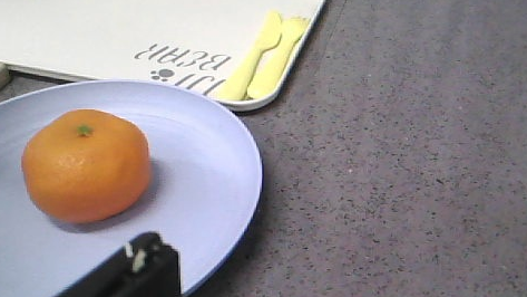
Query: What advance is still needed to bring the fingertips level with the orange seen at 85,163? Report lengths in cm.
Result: 19.3 cm.
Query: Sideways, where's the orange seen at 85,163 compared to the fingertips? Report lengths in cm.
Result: 15.3 cm left.
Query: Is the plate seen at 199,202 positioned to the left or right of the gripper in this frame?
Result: Left.
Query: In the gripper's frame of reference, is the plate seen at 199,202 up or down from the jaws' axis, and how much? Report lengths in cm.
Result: 11.4 cm down.
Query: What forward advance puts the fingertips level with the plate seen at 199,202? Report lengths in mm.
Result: 230 mm.
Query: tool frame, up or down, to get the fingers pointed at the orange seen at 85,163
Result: Down.
